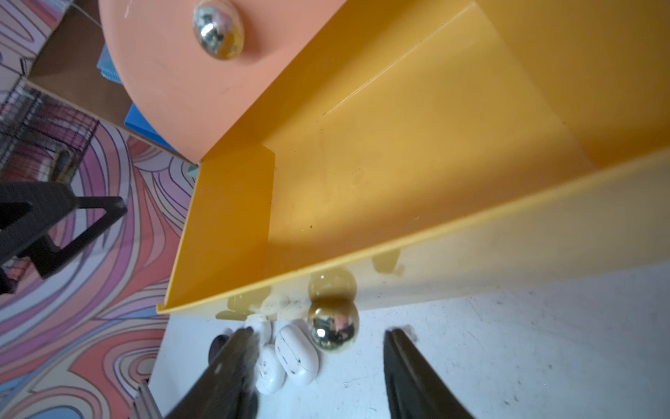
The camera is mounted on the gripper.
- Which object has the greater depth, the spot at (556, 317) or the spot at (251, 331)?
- the spot at (556, 317)
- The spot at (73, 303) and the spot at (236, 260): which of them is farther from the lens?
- the spot at (73, 303)
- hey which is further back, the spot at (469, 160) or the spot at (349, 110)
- the spot at (349, 110)
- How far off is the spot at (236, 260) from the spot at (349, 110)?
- 0.152 m
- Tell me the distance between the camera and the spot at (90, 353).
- 0.519 m
